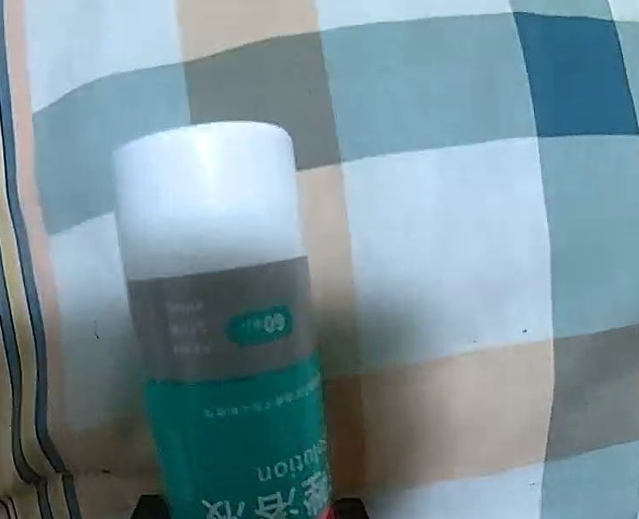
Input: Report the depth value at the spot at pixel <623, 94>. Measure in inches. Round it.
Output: About 4 inches.
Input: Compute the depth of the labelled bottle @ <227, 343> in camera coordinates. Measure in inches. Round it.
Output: 3 inches from the camera.
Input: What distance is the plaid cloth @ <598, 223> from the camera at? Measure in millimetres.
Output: That's 104 millimetres.
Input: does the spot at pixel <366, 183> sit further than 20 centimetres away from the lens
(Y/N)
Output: N
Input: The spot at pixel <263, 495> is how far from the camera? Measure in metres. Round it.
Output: Somewhere near 0.08 metres.
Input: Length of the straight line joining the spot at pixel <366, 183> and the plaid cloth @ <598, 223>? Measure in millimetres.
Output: roughly 51 millimetres
